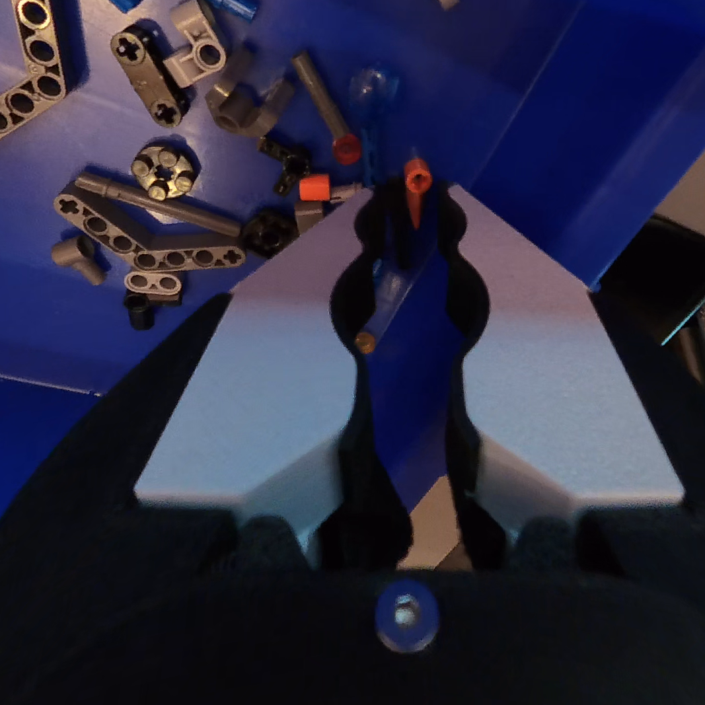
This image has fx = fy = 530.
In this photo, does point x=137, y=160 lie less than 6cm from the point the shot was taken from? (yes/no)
no
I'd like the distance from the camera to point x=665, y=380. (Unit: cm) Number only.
7.5
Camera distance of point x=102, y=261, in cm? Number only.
16.7
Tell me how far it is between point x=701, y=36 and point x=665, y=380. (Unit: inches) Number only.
2.6
